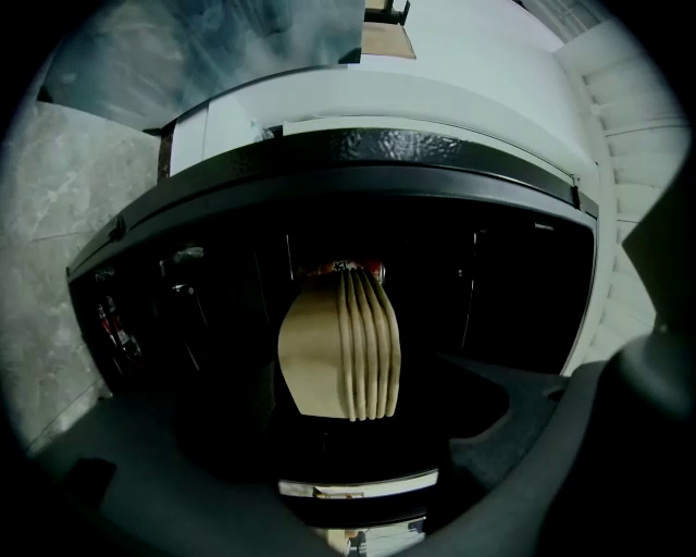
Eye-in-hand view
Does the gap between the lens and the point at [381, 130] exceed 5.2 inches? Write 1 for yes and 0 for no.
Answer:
0
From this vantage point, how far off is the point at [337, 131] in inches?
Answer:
2.9 inches.
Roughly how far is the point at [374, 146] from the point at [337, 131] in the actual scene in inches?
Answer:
0.9 inches.
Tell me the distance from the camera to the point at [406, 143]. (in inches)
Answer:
2.8 inches.
